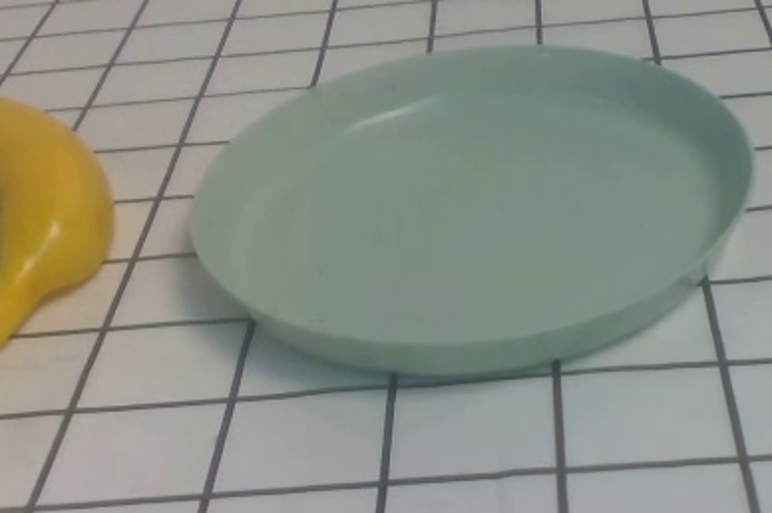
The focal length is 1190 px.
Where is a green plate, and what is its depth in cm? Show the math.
Pixel: (470, 205)
Endpoints: (193, 211), (741, 211)
Size in pixels = 741 - 193 = 548 px
True size ≈ 18.1 cm
Depth = focal length · true size / size in pixels = 1190 · 18.1 / 548 = 39.3 cm
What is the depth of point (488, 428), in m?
0.332
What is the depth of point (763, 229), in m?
0.403
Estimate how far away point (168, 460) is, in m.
0.331
